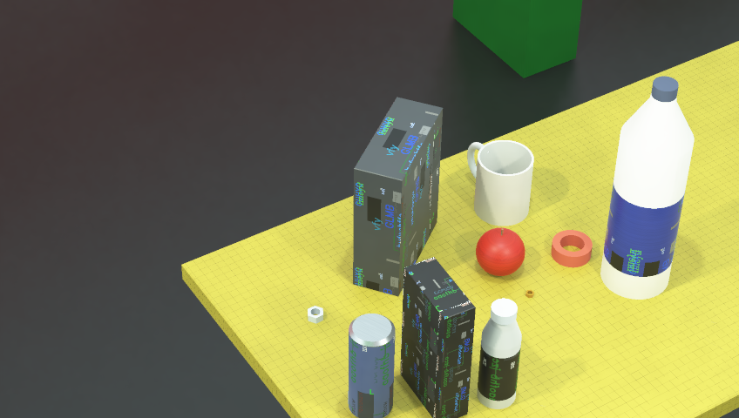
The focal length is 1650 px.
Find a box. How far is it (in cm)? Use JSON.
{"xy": [437, 339], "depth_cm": 186.0}
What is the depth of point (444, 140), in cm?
342.0
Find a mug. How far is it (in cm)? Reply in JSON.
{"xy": [501, 181], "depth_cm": 215.5}
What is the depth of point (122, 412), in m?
2.849
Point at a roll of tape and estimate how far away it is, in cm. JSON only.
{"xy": [569, 256], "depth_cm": 213.5}
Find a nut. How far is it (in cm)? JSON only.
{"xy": [315, 311], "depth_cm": 207.4}
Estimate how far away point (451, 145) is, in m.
3.408
